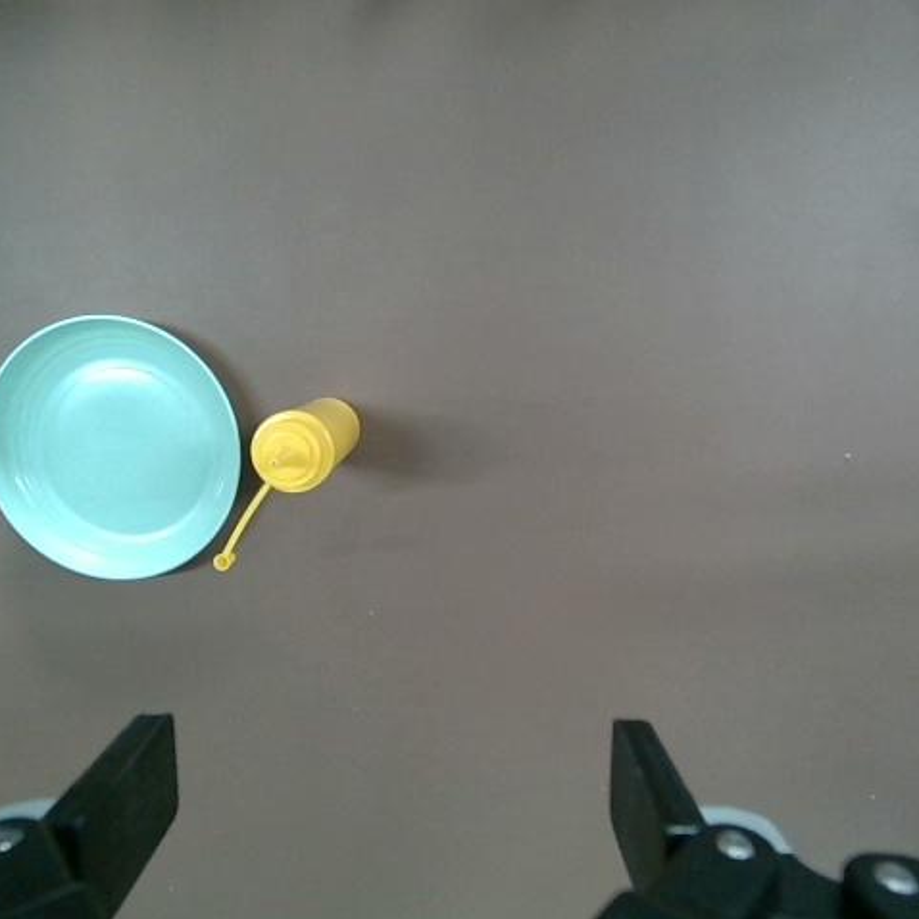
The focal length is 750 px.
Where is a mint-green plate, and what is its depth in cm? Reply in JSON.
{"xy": [108, 433], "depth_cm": 56.9}
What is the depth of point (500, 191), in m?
0.532
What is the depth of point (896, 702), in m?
0.583
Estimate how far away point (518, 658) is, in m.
0.590
